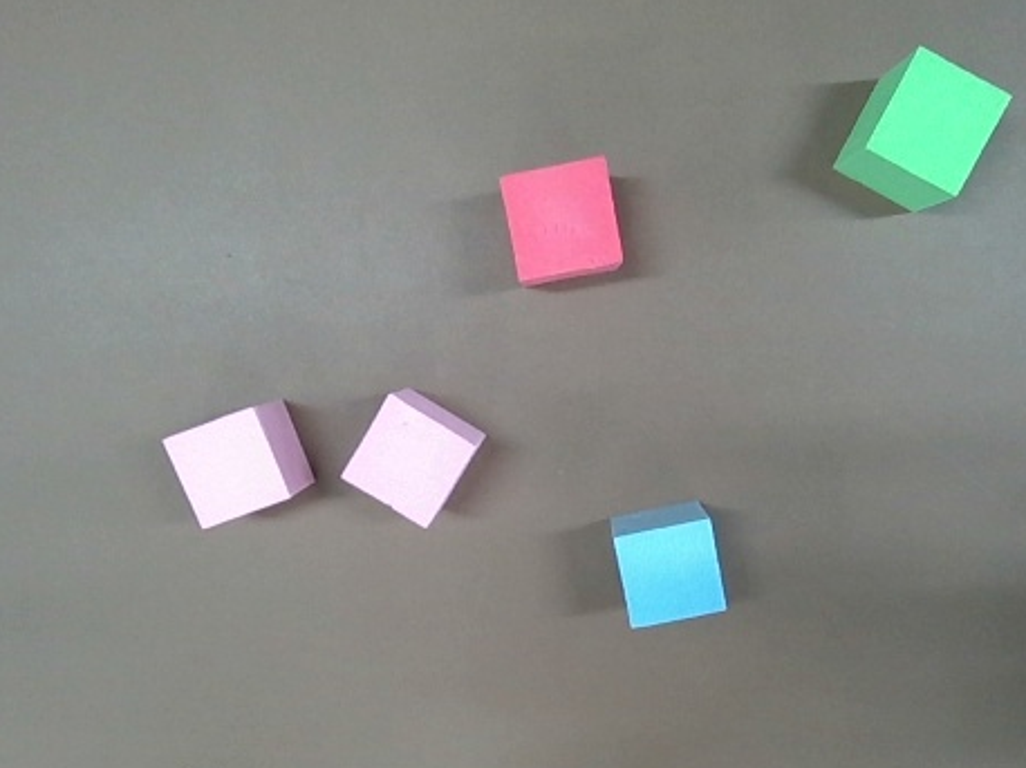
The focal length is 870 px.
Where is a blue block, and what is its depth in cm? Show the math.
Position in the image: (664, 547)
Endpoints: (658, 510), (680, 619)
Apparent span = sqrt((680 - 658)**2 + (619 - 510)**2) = 111 px
True span ~ 7.1 cm
Depth = focal length * true span / apparent span = 870 * 7.1 / 111 = 55.6 cm
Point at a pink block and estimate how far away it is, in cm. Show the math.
Position in the image: (561, 207)
Endpoints: (552, 165), (573, 275)
Apparent span = sqrt((573 - 552)**2 + (275 - 165)**2) = 112 px
True span ~ 6.2 cm
Depth = focal length * true span / apparent span = 870 * 6.2 / 112 = 48.2 cm
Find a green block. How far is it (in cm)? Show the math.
Position in the image: (924, 128)
Endpoints: (867, 101), (975, 160)
Apparent span = sqrt((975 - 867)**2 + (160 - 101)**2) = 123 px
True span ~ 7.3 cm
Depth = focal length * true span / apparent span = 870 * 7.3 / 123 = 51.6 cm
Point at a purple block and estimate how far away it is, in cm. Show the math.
Position in the image: (243, 464)
Endpoints: (182, 485), (299, 441)
Apparent span = sqrt((299 - 182)**2 + (485 - 441)**2) = 125 px
True span ~ 7.8 cm
Depth = focal length * true span / apparent span = 870 * 7.8 / 125 = 54.3 cm
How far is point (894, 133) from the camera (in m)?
0.482
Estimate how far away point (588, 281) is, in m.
0.561
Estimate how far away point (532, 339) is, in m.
0.569
